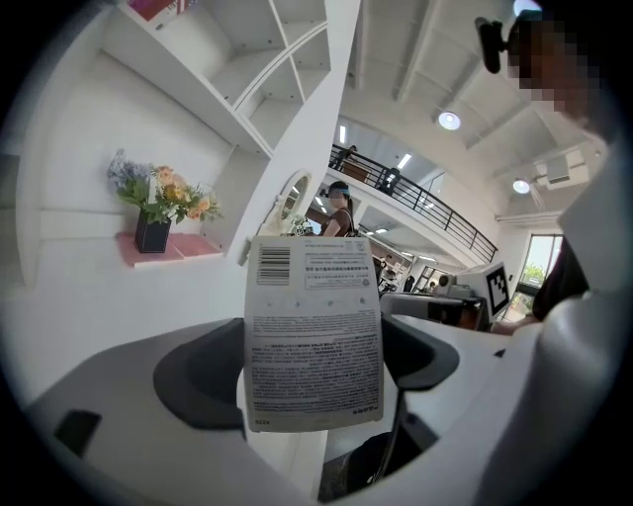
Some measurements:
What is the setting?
a bright indoor space with a balcony
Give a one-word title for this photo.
Gripping
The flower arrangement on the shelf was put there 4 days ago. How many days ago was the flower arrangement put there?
4 days ago
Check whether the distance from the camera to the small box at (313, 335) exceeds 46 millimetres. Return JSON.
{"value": true}
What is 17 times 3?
It's 51
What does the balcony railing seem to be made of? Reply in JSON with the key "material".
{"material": "metal"}
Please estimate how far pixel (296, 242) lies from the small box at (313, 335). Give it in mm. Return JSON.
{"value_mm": 61}
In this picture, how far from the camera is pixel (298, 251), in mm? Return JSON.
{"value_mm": 99}
